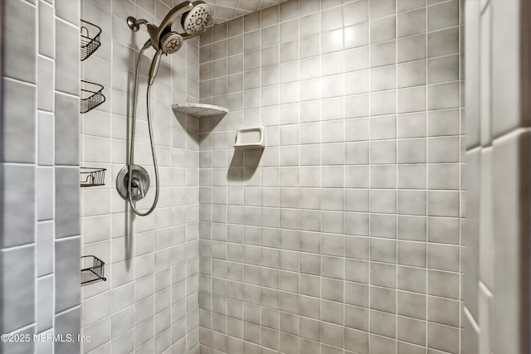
Question: How far is the handheld shower head at x=164, y=48 from me, looking through this camera?
Answer: about 1.39 m

Question: How far is the shower control knob from where the picture was taken?
Answer: about 1.43 m

Question: How far off is the white ceramic shelf at x=200, y=109 from whoever took this picture?
Answer: about 1.68 m

Question: Work out whether the shower hose or the wire shelf basket at x=90, y=39 is the more distant one.
Answer: the shower hose

Question: If I'm looking through this camera, how far away is the point at x=427, y=66?
Answer: about 1.35 m

Question: So how far away from us is the point at x=448, y=30 in this picture?
Answer: about 1.32 m

Question: Can you tell how far the point at x=405, y=210 is from the camera?
Answer: about 1.39 m

